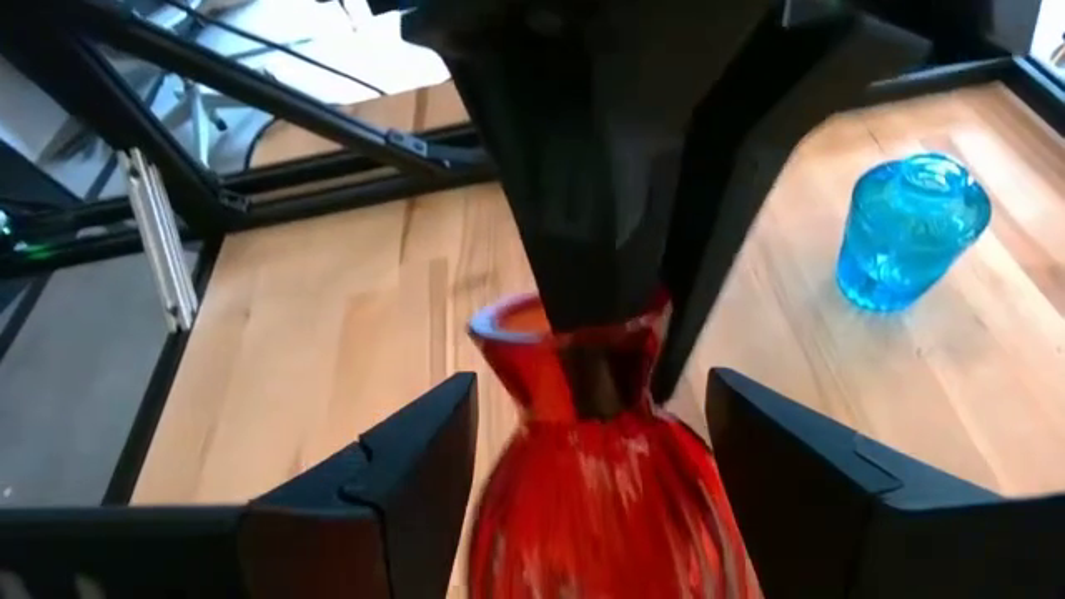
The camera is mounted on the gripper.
check: width of the teal vase located at (907, 232) < 6.1 centimetres? (yes/no)
no
Guess how far the teal vase located at (907, 232) is from the lens. No need to be exact. Don't use digits.
thirty-one centimetres
